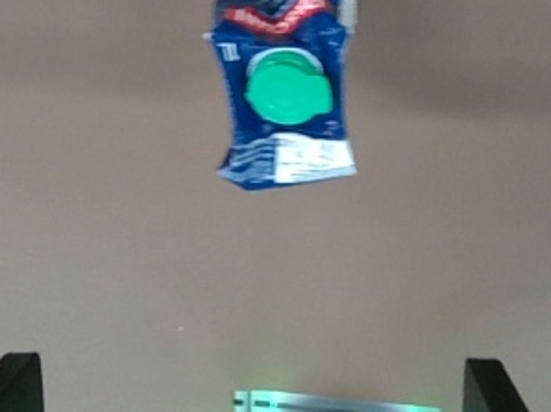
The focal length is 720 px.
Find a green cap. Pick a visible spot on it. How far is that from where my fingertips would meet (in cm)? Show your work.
Where the fingertips would meet: at (260, 375), depth ~ 16.4 cm
Green cap: at (289, 89), depth ~ 30.1 cm
Ahead = object depth - fingertip depth = 30.1 - 16.4 = 13.7 cm
Right of the fingertips ~ 0.3 cm
Down from the fingertips ~ -7.1 cm
Straight-line distance = sqrt(ahead**2 + right**2 + down**2) = sqrt(13.7**2 + 0.3**2 + (-7.1)**2) = 15.4 cm
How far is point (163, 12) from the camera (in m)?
0.50
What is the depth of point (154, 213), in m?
0.58
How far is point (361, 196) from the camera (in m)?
0.56
